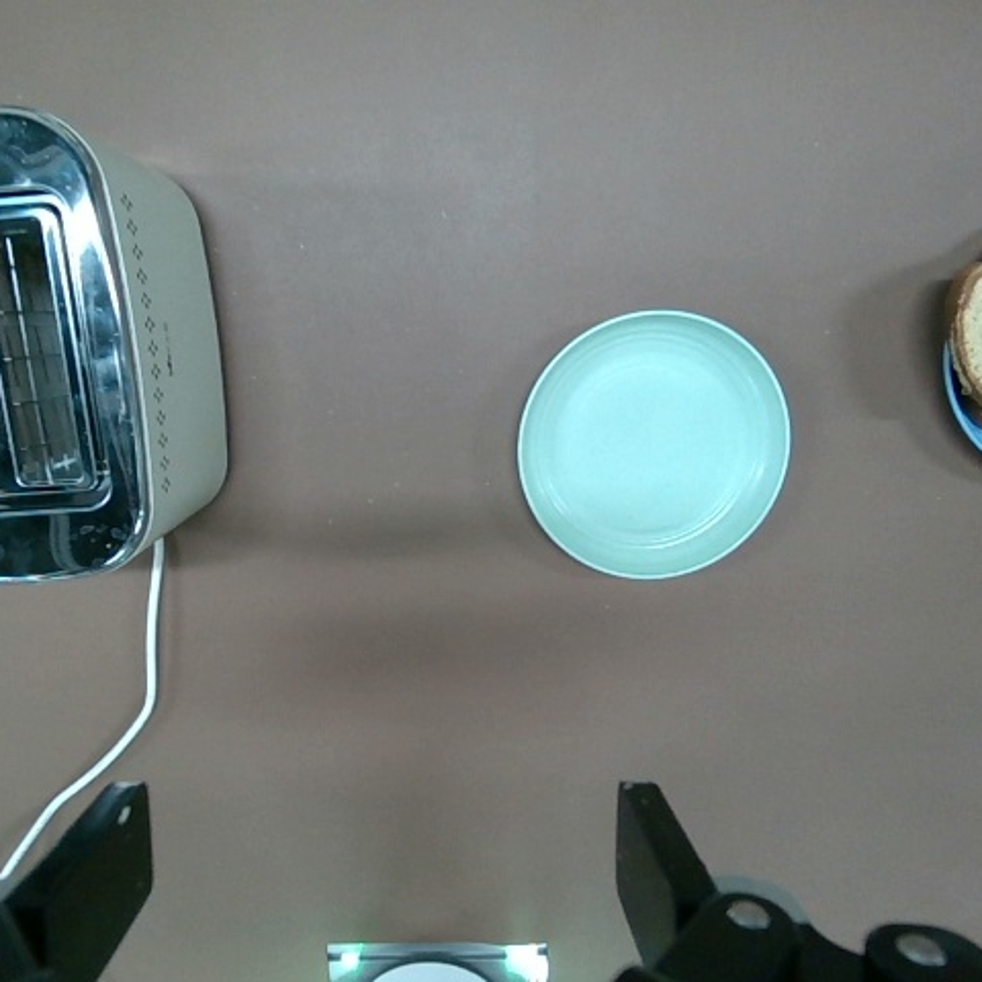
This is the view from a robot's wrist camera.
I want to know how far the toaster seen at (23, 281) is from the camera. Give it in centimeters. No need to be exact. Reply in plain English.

From where the picture was taken, the toaster seen at (23, 281) is about 43 cm away.

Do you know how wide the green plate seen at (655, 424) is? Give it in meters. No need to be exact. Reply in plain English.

The physical width of the green plate seen at (655, 424) comes out to 0.20 m.

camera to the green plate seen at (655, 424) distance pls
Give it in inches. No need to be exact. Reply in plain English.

The range from the camera to the green plate seen at (655, 424) is 23 in.

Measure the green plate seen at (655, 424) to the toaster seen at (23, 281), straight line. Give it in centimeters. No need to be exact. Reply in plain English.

As the crow flies, the green plate seen at (655, 424) to the toaster seen at (23, 281) is 43 cm.

